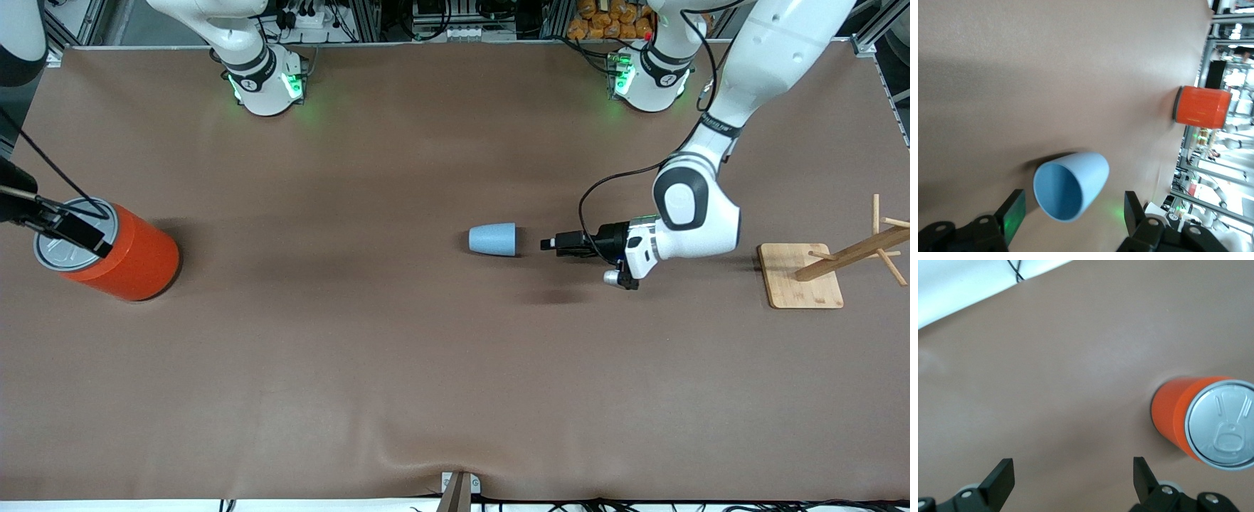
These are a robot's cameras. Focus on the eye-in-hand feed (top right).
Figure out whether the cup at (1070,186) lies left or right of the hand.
left
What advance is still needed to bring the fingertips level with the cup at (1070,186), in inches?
~5.3 inches
